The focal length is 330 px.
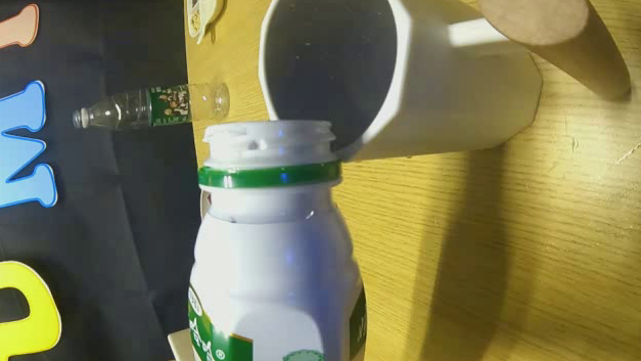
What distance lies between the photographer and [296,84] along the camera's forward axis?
0.133 meters

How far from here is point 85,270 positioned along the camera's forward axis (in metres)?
0.603

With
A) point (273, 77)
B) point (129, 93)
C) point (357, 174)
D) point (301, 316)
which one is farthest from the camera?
point (129, 93)

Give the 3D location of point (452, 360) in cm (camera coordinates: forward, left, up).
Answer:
(19.4, -10.0, -14.1)

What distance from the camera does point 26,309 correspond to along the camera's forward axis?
0.501m

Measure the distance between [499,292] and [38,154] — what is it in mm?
848

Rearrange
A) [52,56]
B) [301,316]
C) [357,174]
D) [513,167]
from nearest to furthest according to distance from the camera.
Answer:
[301,316]
[513,167]
[357,174]
[52,56]

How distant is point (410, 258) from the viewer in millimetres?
228

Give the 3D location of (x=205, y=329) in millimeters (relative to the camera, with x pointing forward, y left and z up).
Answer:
(79, 31, -46)

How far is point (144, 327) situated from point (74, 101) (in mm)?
658

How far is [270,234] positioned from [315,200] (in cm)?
1.5

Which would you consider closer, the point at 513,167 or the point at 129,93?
the point at 513,167

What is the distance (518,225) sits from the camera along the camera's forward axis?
0.157 meters

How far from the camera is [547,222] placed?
0.142m

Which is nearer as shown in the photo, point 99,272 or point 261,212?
point 261,212

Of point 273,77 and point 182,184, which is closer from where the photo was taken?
point 273,77

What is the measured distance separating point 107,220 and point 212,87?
1.477ft

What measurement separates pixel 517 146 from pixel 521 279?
0.268ft

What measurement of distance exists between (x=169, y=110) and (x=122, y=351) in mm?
688

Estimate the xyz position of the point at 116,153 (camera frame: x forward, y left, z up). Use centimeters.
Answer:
(66.0, 45.5, 9.1)

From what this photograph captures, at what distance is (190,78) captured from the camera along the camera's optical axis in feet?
1.958

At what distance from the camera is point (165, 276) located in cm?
70.5

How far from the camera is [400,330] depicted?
0.785 ft
